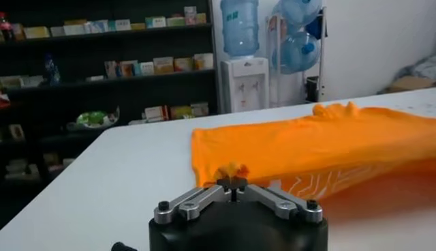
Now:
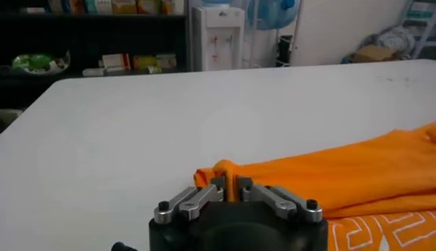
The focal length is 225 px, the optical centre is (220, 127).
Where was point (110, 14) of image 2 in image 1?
[152, 74]
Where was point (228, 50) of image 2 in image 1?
[255, 94]
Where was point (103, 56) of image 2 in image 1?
[146, 109]
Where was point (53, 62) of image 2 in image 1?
[106, 117]
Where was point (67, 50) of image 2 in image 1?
[117, 107]
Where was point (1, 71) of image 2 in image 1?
[68, 127]
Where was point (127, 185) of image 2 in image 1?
[151, 205]
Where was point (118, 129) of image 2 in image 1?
[149, 163]
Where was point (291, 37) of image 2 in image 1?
[317, 77]
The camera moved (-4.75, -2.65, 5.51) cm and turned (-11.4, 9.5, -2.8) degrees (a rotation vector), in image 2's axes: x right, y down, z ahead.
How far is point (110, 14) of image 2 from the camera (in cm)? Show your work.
In image 1: (152, 74)
Lens distortion: small
Corrected for the turn = (152, 74) rotated by (11.4, -9.5, 2.8) degrees = (106, 13)
Disparity in x = 106 - 110 = -4 px, too small to triangulate
Estimated depth ~ 139.5 cm
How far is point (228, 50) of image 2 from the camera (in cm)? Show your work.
In image 1: (255, 94)
Lens distortion: small
Corrected for the turn = (255, 94) rotated by (11.4, -9.5, 2.8) degrees = (221, 48)
Disparity in x = 221 - 228 = -7 px, too small to triangulate
Estimated depth ~ 156.4 cm
